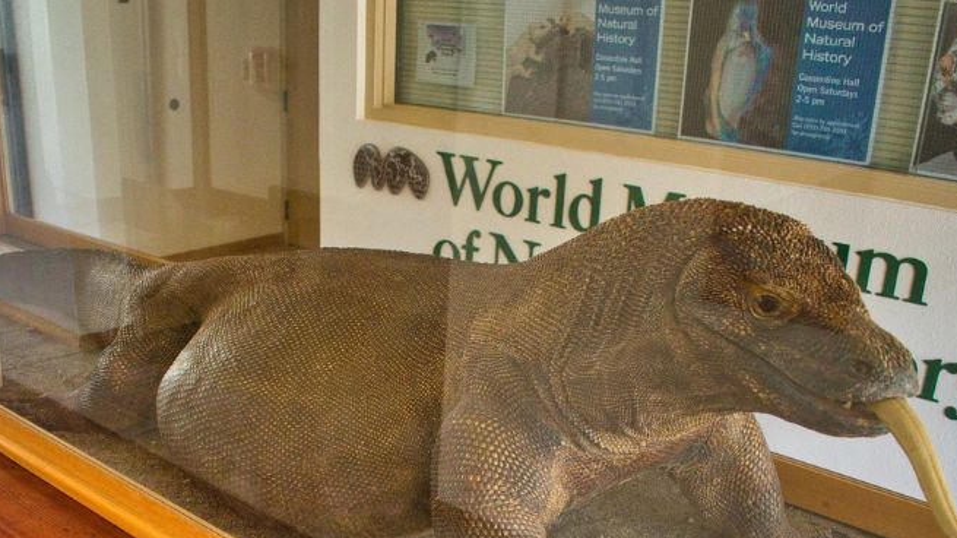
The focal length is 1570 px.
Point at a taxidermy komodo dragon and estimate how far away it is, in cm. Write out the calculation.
Location: (513, 398)
Edges: (82, 391), (915, 420)
Size in the image = √((915 - 82)² + (420 - 391)²) = 834 px
Physical size ≈ 84.6 cm
Distance = focal length · physical size / size in the image = 1570 · 84.6 / 834 = 159.3 cm
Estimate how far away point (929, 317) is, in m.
1.246
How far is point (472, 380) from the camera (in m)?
1.629
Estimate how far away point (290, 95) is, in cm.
169.1
